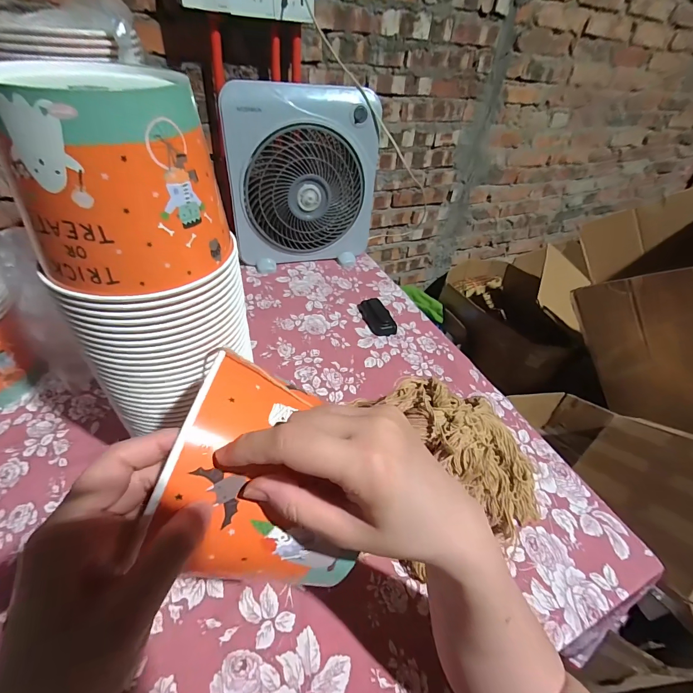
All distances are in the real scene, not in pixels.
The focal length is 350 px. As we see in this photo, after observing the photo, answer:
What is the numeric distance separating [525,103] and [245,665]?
1.586 metres

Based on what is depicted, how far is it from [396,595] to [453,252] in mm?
1314

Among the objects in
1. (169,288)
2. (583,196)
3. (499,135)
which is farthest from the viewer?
(583,196)

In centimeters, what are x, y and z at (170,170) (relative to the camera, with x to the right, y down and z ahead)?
(-12.6, -12.6, 25.4)

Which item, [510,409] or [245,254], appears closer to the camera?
[510,409]

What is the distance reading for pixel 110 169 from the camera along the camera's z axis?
23.2 centimetres

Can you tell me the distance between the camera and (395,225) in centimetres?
125.8

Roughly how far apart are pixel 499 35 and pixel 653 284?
0.834m

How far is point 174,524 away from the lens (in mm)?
184

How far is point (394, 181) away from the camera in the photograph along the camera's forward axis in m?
1.145

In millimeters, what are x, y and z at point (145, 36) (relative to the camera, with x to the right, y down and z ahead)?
(-397, -613, 702)

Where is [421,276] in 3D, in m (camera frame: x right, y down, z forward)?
(0.309, -0.287, 1.455)

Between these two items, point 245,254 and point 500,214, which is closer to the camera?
point 245,254

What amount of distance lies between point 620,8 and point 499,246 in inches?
31.80

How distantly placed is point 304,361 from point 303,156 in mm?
428

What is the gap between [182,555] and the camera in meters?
0.181

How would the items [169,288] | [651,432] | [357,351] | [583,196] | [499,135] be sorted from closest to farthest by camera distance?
[169,288], [357,351], [651,432], [499,135], [583,196]

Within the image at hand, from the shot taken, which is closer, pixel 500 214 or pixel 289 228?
pixel 289 228

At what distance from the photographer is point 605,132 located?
4.922 ft

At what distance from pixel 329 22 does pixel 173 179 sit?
840 mm

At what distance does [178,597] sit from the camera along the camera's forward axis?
14.86 inches

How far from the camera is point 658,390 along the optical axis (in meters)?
0.885

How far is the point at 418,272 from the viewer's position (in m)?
1.438
